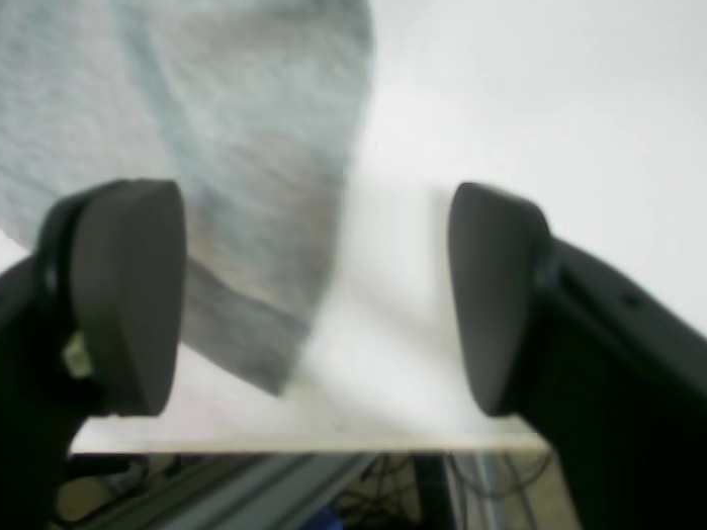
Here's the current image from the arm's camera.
front-most of the spot at pixel (447, 150), the spot at pixel (159, 86) ... The spot at pixel (447, 150).
front-most of the spot at pixel (537, 110), the spot at pixel (96, 66) ... The spot at pixel (537, 110).
front-most of the spot at pixel (589, 19), the spot at pixel (317, 335) ... The spot at pixel (589, 19).
3D distance between the spot at pixel (159, 86) and the spot at pixel (96, 66) ... 1in.
